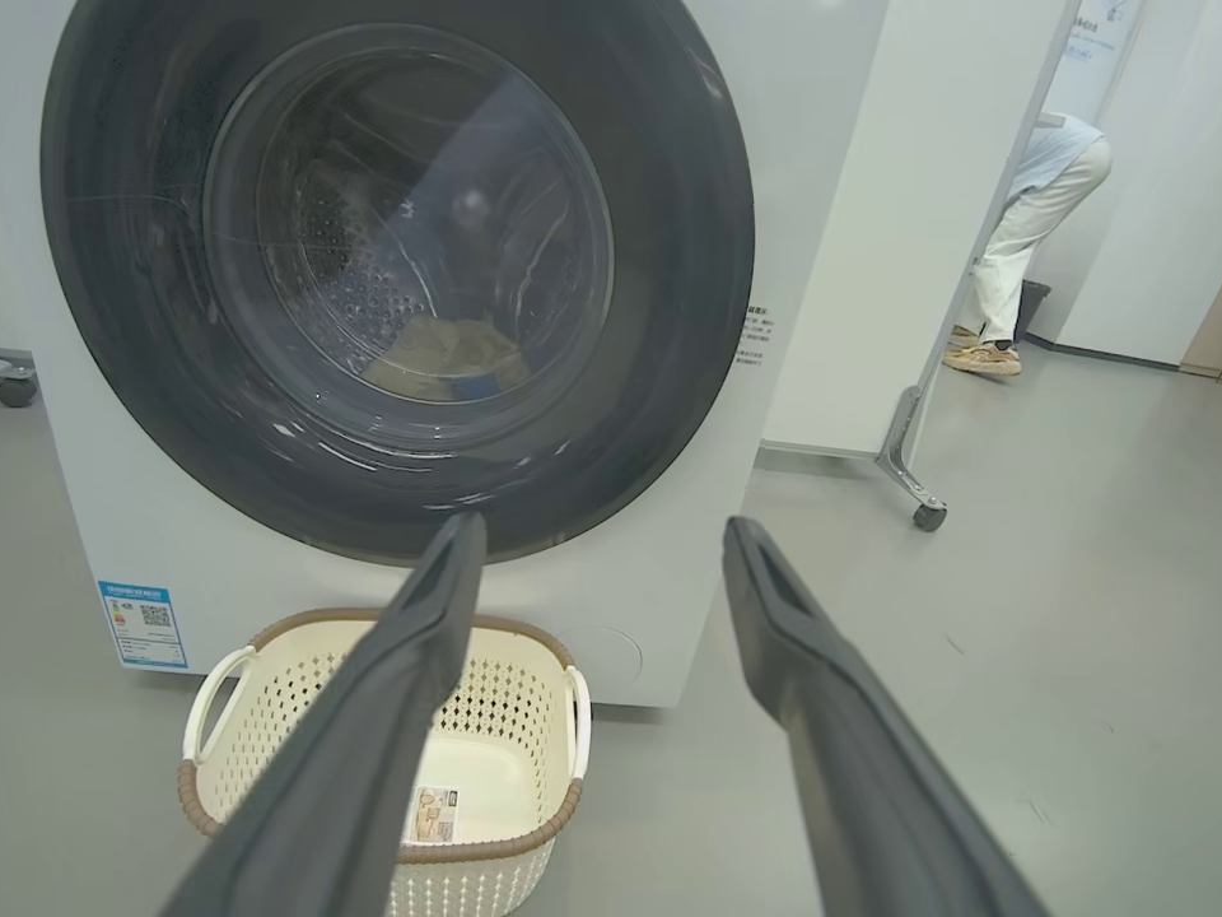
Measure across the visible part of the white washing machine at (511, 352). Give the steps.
Physical span: about 55.9 cm
Edge pixels: (35, 352), (782, 352)
Span in the image = 782 - 35 = 747 px
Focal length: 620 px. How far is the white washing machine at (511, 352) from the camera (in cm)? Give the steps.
Distance = focal length * physical span / span in the image = 620 * 55.9 / 747 = 46.4 cm
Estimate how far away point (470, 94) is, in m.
0.405
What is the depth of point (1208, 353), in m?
3.250
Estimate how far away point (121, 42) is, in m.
0.334
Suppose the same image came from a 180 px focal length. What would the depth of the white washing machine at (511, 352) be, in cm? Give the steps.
Distance = focal length * physical span / span in the image = 180 * 55.9 / 747 = 13.5 cm
